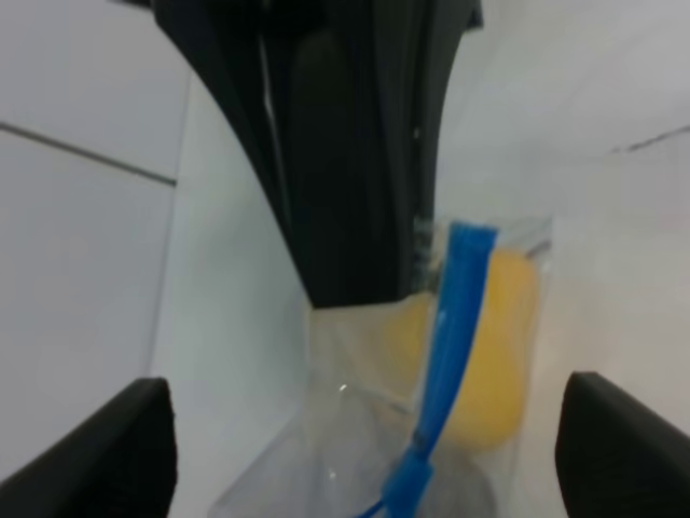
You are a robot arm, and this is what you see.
- I need to point straight at the black wedge at (357,162). How much left/right, how much up/down?
1) left 0.2 cm and up 4.5 cm
2) left 0.2 cm and down 4.5 cm
- 1
- how much further does the gripper need to advance to be level with the yellow fruit at (502,346)
1) 13.3 cm
2) 7.5 cm
- 1
- teleop check: sideways distance from claw to the yellow fruit at (502,346)?
1) right 6.0 cm
2) left 6.0 cm
- 1
